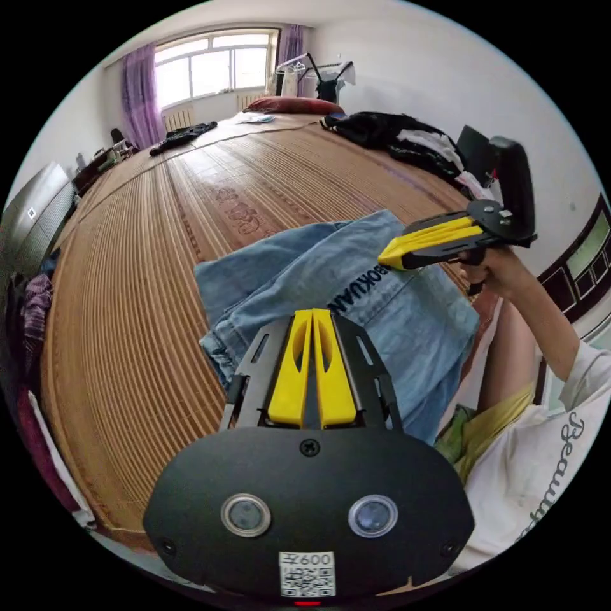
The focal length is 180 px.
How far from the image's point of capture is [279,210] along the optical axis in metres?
0.341

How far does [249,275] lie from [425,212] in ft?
1.696

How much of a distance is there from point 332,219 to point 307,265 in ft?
0.646

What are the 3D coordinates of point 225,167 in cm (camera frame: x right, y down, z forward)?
(-26.3, -45.8, 42.2)

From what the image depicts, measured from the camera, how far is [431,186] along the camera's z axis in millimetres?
484

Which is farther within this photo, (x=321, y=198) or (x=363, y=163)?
(x=363, y=163)

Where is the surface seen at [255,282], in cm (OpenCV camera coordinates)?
(-6.4, -3.6, 20.8)

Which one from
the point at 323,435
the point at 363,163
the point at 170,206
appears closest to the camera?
the point at 323,435

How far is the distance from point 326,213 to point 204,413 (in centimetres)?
41.4

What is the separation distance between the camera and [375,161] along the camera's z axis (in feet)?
1.692

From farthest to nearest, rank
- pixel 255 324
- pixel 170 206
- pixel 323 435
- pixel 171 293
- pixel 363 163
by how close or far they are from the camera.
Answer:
pixel 363 163 → pixel 170 206 → pixel 171 293 → pixel 255 324 → pixel 323 435

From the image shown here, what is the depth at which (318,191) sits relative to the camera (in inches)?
15.17

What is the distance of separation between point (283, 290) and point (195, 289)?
0.533 feet

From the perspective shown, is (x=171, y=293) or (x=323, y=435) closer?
(x=323, y=435)

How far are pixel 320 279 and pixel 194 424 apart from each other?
24.5cm

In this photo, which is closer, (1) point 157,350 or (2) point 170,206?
(1) point 157,350

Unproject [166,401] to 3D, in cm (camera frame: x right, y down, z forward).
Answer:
(-19.3, 12.0, 17.9)

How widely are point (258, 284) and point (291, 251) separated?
0.064 m

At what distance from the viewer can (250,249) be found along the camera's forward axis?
8.71 inches

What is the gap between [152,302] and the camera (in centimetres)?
23.4

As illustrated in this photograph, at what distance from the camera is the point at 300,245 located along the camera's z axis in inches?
9.25

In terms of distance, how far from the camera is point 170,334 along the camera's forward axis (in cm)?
21.9

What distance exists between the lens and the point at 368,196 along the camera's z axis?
0.402m
